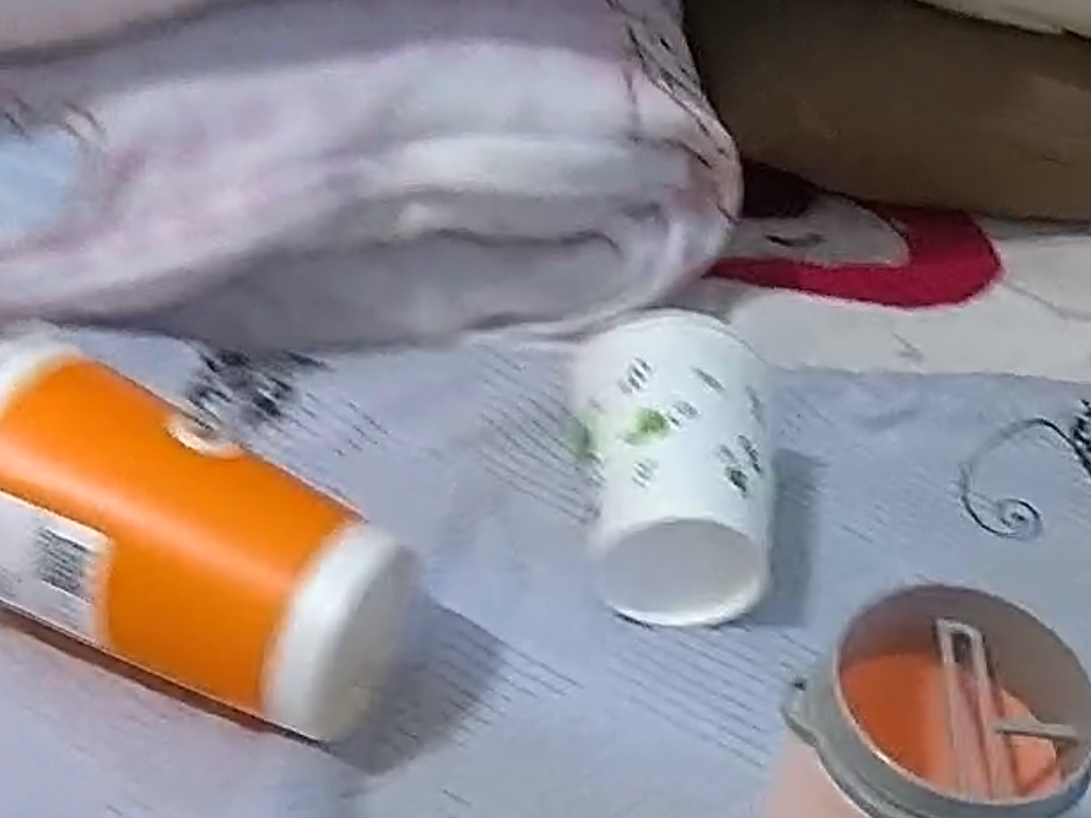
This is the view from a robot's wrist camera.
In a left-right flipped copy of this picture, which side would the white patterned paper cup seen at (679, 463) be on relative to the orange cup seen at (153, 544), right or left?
left
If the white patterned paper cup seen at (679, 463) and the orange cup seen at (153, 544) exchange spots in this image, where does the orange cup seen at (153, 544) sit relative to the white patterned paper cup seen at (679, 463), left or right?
right
